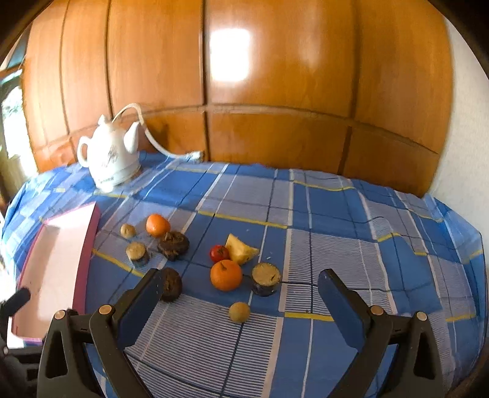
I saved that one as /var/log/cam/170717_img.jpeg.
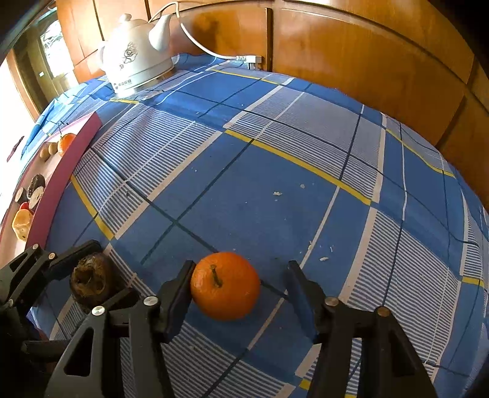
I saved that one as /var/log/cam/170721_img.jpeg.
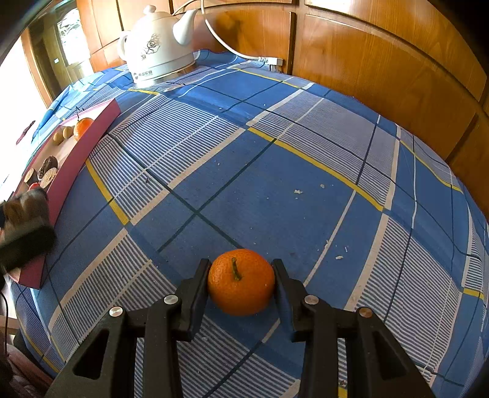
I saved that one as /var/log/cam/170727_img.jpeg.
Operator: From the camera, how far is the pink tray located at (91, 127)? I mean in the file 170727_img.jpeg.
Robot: 0.177 metres
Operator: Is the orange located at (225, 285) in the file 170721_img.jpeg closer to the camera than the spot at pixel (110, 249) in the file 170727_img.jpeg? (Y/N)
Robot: Y
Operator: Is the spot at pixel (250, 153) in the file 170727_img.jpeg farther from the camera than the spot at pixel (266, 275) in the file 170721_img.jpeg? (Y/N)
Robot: Y
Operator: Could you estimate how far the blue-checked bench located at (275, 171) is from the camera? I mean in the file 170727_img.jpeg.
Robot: 0.164 metres
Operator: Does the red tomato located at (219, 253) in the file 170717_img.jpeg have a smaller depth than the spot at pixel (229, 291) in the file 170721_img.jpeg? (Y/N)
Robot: N
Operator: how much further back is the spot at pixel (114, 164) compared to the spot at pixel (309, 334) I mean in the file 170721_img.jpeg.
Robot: 0.109 metres
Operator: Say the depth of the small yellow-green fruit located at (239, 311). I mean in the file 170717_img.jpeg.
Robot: 0.184 metres
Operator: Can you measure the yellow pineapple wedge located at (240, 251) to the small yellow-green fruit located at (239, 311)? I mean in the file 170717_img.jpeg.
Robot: 0.081 metres
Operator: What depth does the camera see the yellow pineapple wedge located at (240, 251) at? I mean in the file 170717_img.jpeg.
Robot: 0.241 metres
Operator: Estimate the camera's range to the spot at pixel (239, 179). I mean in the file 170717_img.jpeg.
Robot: 0.435 metres
